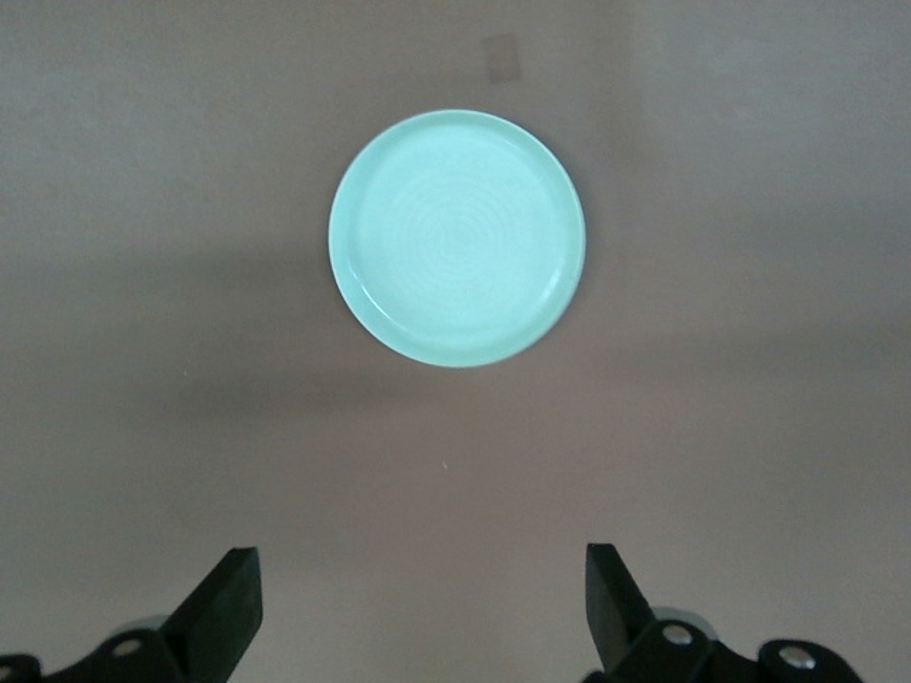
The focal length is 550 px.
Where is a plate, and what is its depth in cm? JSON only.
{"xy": [457, 224], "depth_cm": 41.1}
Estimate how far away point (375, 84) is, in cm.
38.4
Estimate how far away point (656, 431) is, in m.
0.47
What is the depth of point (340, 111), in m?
0.39
